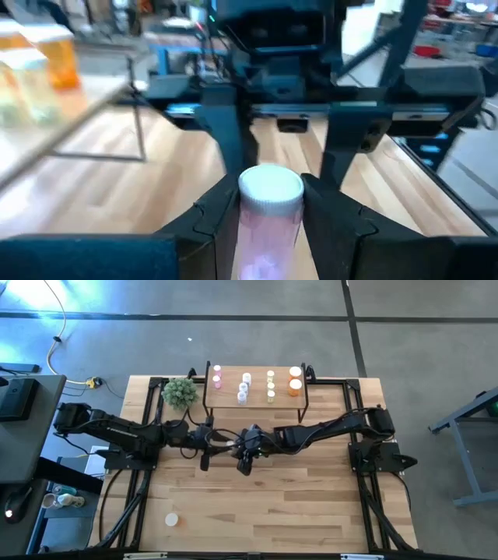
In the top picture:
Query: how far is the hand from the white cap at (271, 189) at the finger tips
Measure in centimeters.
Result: 1.3
